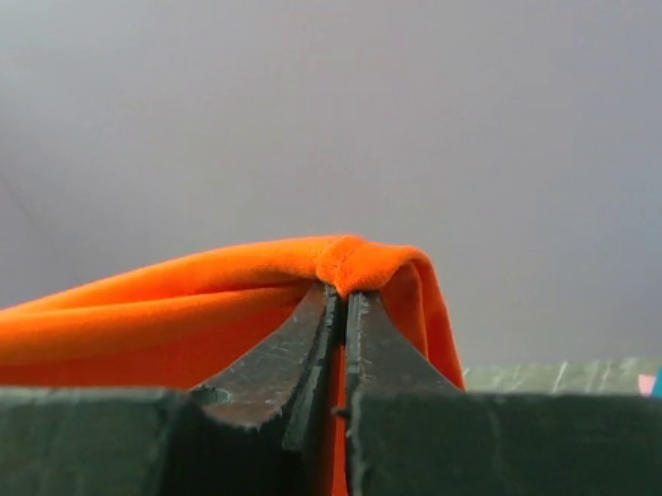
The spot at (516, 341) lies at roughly 35 in from the camera.
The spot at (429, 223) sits 32 in from the camera.
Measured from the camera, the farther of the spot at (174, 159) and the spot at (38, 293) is the spot at (38, 293).
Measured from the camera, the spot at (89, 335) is 6 in away.
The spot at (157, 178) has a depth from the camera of 36 in.
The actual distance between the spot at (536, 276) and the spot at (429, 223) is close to 7 in.
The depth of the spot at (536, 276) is 32 in.
